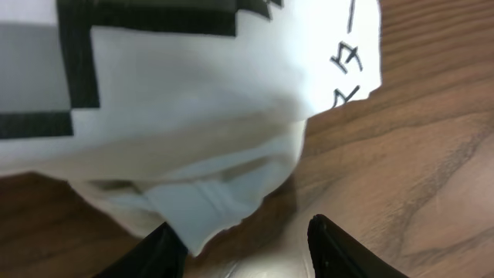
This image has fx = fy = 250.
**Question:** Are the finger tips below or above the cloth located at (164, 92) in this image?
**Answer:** below

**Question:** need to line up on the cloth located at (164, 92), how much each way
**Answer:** left by 20 millimeters / up by 56 millimeters

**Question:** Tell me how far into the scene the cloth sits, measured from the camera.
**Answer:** 61 millimeters

